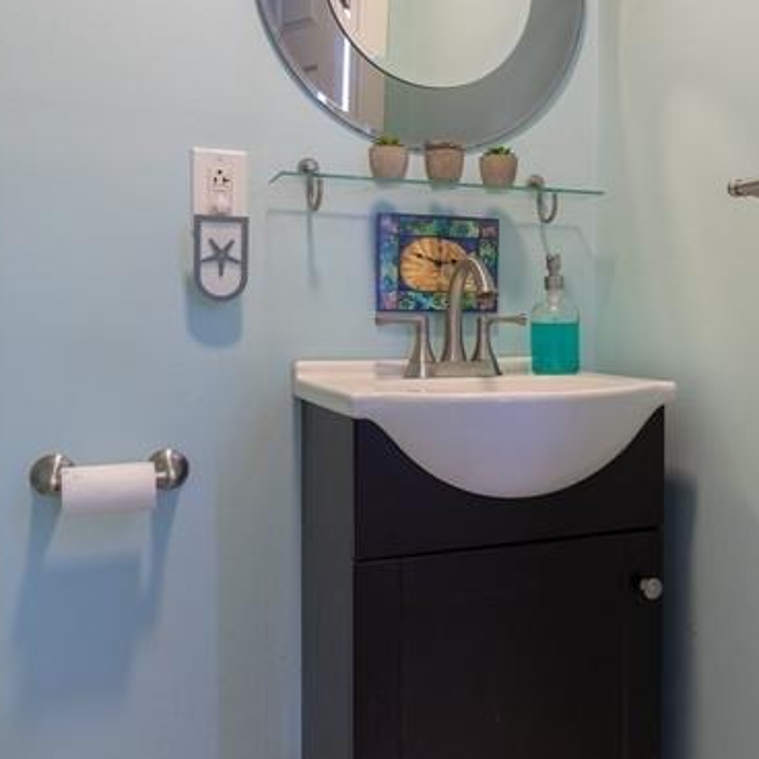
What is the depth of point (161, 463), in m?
1.278
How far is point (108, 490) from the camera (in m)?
1.231
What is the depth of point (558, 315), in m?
1.560
